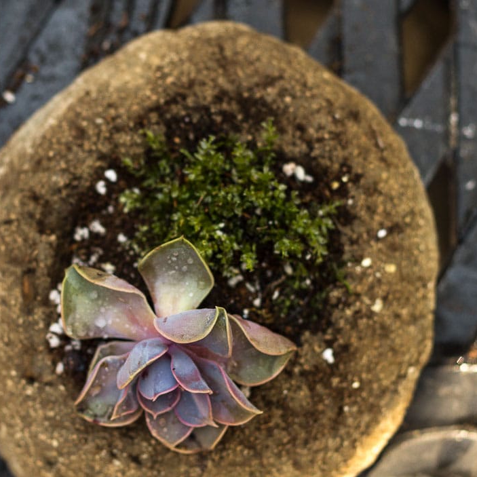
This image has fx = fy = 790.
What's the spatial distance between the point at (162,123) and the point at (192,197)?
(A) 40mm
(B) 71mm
(A) 40mm
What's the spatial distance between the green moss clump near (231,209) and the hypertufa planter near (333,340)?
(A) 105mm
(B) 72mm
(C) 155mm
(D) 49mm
(B) 72mm
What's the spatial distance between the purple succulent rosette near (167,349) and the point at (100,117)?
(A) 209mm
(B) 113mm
(B) 113mm
